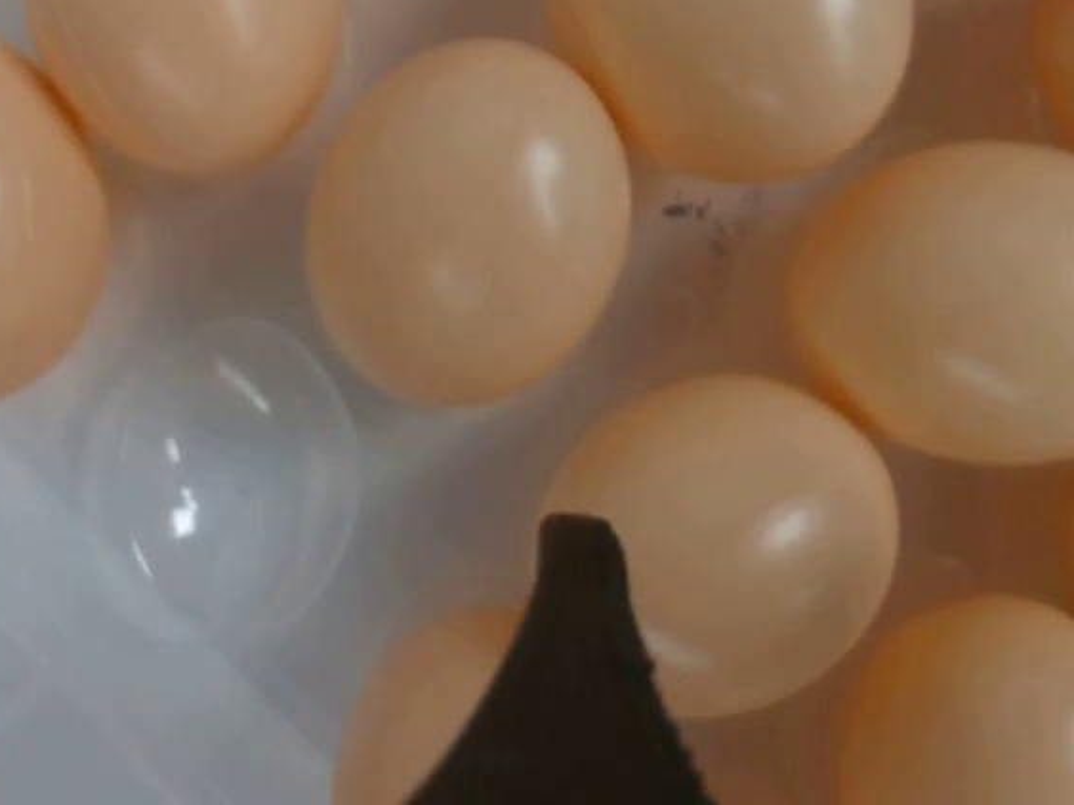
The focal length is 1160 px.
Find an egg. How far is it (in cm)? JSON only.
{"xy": [744, 498], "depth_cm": 15.2}
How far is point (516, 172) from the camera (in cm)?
14.7
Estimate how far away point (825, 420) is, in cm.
16.0
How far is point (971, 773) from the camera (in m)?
0.15
